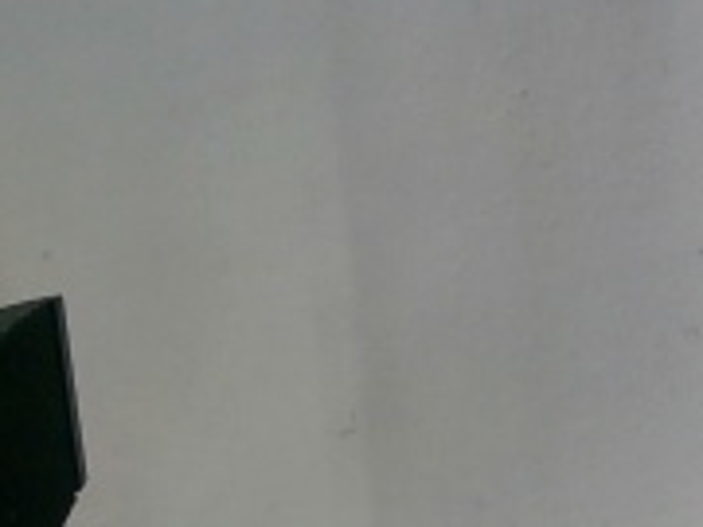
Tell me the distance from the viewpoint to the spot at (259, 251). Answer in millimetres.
about 254 mm
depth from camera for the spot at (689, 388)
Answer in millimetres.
about 276 mm
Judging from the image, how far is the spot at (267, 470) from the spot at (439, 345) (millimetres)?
about 68 mm
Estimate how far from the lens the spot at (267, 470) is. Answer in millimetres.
about 272 mm
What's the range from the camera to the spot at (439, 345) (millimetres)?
about 266 mm
